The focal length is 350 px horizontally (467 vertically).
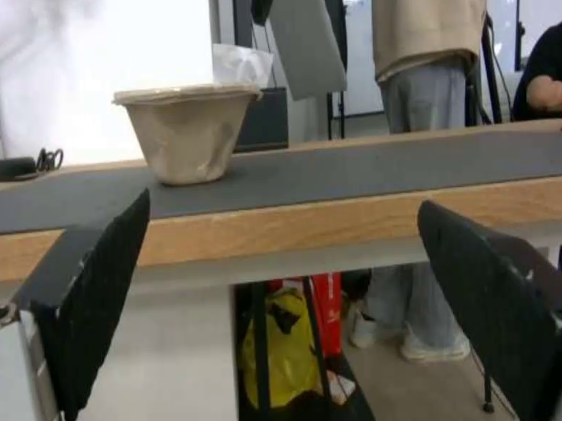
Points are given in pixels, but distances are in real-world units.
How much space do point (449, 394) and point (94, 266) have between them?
60.56 inches

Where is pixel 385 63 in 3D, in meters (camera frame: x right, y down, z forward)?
(0.378, -0.405, 1.313)

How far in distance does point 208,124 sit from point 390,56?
1128 millimetres

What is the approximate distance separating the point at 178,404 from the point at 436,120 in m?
1.10

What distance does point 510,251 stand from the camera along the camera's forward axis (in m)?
0.09

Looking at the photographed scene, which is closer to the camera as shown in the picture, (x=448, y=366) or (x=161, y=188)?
(x=161, y=188)

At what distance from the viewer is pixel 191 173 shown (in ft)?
1.08

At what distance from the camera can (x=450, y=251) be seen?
11.3cm

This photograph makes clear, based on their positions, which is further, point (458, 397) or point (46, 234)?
point (458, 397)

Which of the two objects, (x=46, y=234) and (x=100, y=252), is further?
(x=46, y=234)

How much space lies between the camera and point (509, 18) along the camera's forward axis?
3023 millimetres

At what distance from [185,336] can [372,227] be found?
0.83m

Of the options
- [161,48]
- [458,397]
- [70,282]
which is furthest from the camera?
[458,397]

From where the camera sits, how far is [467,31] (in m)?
1.15

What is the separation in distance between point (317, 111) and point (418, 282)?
1820 mm

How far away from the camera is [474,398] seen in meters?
1.34

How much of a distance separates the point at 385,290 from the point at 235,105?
1.47 m

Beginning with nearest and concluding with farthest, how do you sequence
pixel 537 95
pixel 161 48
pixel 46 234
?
pixel 46 234, pixel 161 48, pixel 537 95

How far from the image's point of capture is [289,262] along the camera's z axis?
0.25m

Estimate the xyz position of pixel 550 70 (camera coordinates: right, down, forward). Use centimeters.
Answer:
(131.1, -51.2, 179.5)

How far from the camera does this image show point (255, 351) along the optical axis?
115.0 centimetres

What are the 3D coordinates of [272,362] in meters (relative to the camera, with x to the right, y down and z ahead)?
(-0.032, 0.395, 1.209)

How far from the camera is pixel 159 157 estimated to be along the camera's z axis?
31.8 centimetres
